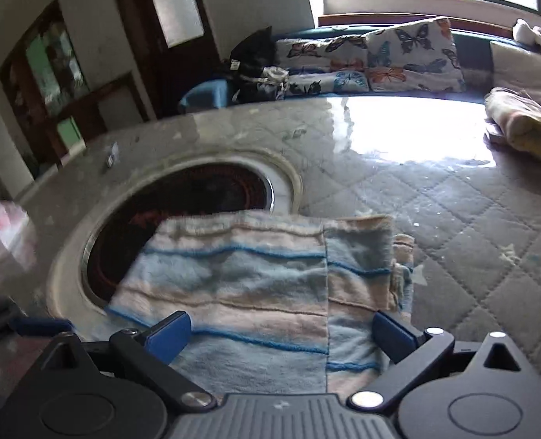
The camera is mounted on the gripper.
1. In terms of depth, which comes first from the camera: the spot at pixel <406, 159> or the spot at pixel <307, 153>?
the spot at pixel <406, 159>
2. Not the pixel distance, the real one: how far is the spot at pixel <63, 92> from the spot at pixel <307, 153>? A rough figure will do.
~314 centimetres
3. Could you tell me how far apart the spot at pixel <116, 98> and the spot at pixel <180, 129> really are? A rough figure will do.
~273 centimetres
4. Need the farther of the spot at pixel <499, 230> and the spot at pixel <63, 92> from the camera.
the spot at pixel <63, 92>
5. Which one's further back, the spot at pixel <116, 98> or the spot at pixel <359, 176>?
the spot at pixel <116, 98>
